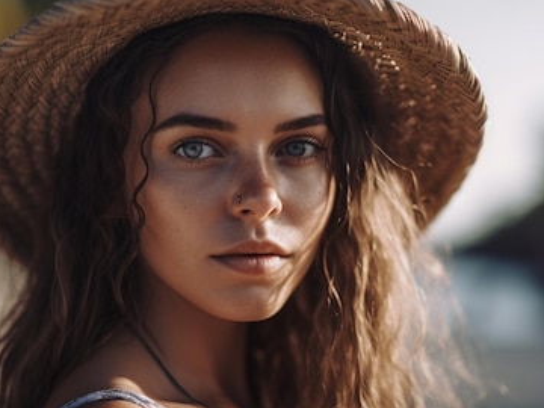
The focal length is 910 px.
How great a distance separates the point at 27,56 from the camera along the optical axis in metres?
1.68

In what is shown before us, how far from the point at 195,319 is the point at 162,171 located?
0.35m

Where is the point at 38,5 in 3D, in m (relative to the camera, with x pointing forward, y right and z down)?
(24.19, -6.28, -5.34)

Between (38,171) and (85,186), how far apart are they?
0.22 metres

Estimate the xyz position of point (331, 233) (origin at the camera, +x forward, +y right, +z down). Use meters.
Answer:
(1.95, 0.13, 0.06)

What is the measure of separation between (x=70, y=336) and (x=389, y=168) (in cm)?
79

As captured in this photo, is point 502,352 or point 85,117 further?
point 502,352

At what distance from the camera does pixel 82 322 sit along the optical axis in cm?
179

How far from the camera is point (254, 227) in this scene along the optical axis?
1618 mm

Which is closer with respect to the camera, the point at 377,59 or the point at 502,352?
the point at 377,59

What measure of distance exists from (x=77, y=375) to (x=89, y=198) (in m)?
0.39

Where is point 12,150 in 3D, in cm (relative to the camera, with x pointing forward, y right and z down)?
(195, -56, -12)

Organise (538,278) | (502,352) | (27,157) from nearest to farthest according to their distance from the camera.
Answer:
(27,157) < (502,352) < (538,278)

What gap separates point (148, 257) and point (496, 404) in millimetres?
6648

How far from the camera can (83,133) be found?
1865 millimetres

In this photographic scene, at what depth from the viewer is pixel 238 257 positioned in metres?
1.64

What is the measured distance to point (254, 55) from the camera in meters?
1.69

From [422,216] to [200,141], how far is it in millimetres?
806

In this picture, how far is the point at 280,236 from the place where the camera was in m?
1.66

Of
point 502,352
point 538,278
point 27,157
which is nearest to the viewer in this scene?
point 27,157

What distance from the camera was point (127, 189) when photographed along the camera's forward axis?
5.82 ft

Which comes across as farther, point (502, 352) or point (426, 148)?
point (502, 352)

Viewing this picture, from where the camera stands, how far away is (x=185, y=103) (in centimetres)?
166
